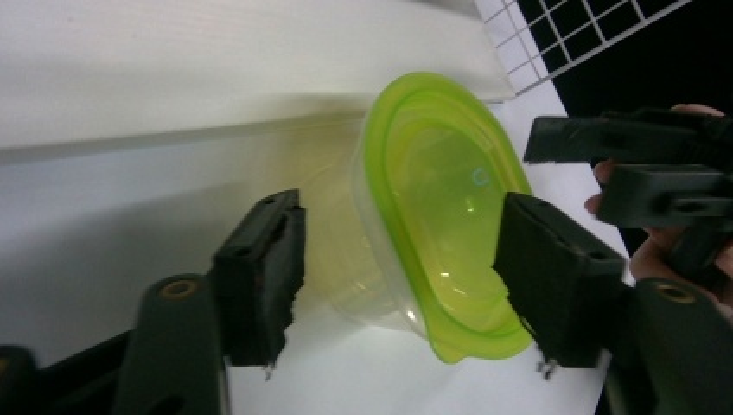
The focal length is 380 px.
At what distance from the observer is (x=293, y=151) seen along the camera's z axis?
167mm

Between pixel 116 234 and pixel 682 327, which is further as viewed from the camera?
pixel 116 234

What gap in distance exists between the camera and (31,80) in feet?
0.330

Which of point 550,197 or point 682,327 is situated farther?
point 550,197

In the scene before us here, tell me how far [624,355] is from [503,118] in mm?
297

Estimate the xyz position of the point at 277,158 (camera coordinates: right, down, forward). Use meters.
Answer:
(-0.038, -0.021, 0.161)

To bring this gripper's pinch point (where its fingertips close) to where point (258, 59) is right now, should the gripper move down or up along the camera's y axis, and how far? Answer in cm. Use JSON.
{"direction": "up", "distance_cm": 6.9}

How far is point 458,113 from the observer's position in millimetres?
161

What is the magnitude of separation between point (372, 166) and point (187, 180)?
74 millimetres

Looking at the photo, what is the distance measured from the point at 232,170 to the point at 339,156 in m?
0.057

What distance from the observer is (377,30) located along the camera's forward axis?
218 mm

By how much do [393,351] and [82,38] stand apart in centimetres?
16.3

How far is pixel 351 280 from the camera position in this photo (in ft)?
0.549

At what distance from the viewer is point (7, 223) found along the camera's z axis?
3.85 inches

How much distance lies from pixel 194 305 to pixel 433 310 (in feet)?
0.178

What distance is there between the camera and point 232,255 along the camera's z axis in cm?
6.9

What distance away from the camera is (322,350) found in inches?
5.80

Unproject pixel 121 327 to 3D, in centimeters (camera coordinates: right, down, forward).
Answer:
(-7.1, 3.5, 10.7)

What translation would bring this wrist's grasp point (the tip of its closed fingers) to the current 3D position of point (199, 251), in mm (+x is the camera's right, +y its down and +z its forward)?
(-67, 8, 14)

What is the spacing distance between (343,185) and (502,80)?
0.215 meters

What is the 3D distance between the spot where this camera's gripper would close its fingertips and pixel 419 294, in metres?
0.027

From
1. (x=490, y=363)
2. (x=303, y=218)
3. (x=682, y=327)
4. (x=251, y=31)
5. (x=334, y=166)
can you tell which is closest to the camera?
(x=682, y=327)

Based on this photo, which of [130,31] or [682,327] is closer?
[682,327]

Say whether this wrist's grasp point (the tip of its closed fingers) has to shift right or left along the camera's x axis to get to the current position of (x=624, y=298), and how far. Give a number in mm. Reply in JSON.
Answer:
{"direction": "right", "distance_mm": 40}

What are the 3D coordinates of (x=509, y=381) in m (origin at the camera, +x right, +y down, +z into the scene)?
(0.084, 0.103, 0.221)

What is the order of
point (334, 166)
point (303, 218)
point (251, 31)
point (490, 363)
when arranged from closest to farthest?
point (303, 218) < point (251, 31) < point (334, 166) < point (490, 363)

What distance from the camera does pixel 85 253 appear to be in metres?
0.107
